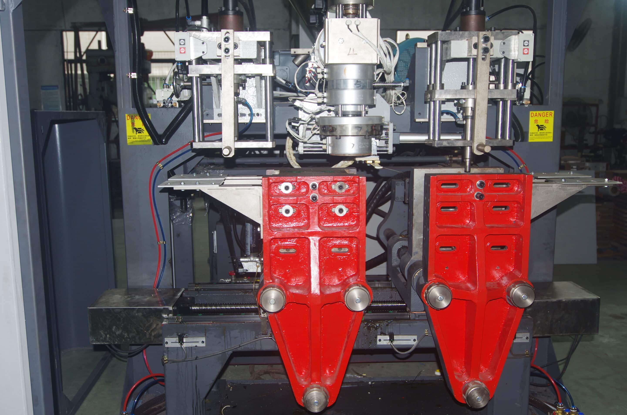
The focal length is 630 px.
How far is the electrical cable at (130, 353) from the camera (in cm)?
250.0
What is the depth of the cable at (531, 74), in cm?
261.7
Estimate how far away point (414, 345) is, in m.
2.334
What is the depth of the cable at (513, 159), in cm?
257.4
